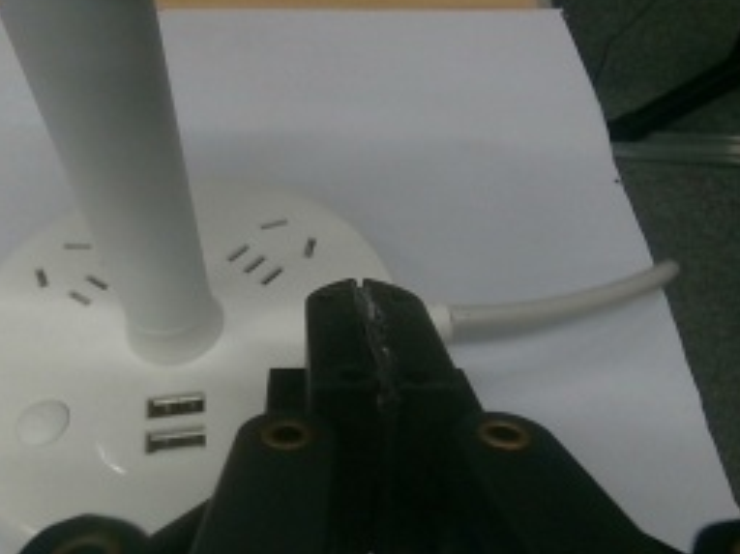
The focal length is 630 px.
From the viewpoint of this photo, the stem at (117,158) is 10.7 centimetres away.
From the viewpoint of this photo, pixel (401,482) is 7.8 centimetres away.
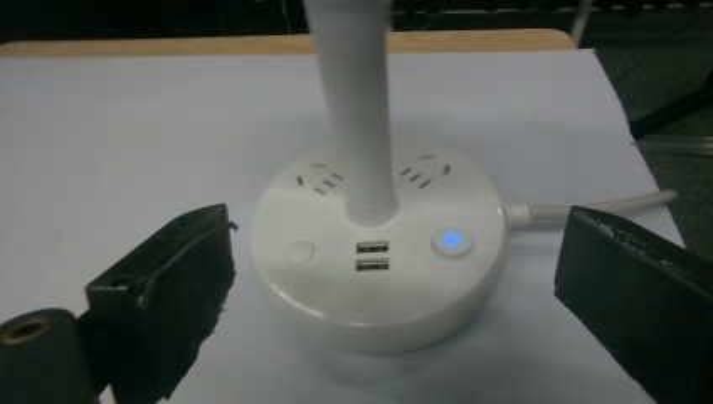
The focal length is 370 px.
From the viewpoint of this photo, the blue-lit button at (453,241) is 15.1 centimetres away.
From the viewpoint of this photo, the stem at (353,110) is 12.5 centimetres away.
